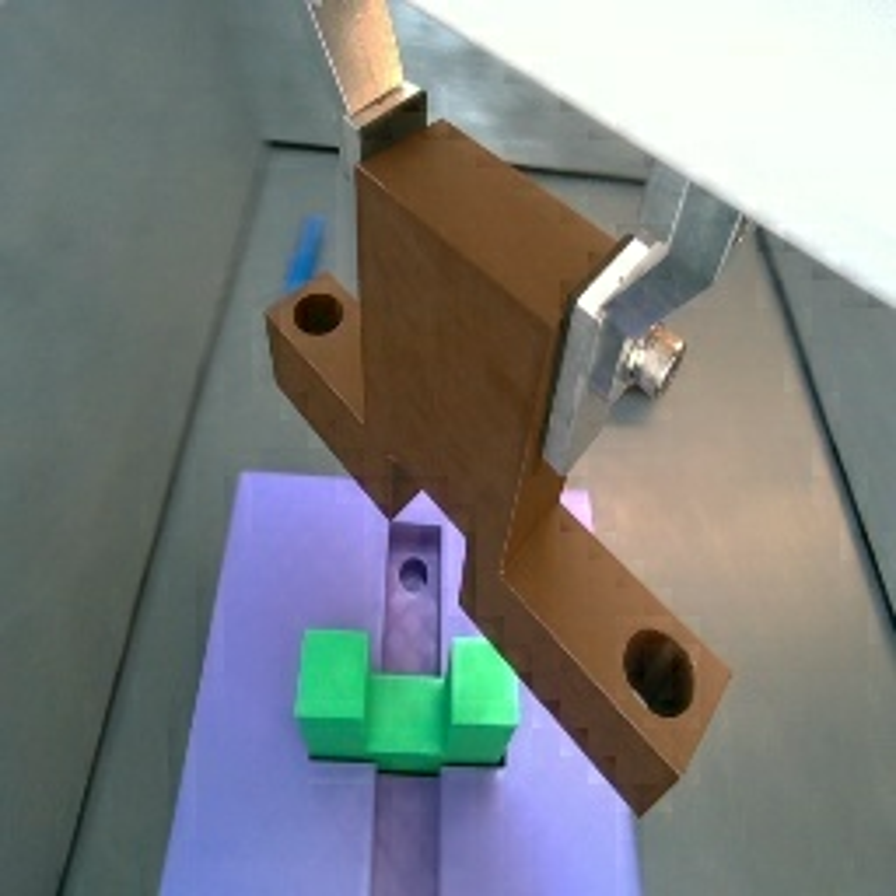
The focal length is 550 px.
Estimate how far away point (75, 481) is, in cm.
34.7
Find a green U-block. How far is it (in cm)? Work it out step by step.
Pixel: (344, 712)
Endpoints: (295, 697), (519, 709)
Size in the image = √((519 - 295)² + (709 - 697)²) = 224 px
Real size ≈ 10.1 cm
Distance = focal length · real size / size in the image = 550 · 10.1 / 224 = 24.8 cm
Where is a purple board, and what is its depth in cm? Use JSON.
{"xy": [253, 817], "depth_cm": 27.0}
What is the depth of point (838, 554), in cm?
41.9
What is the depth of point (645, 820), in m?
0.330
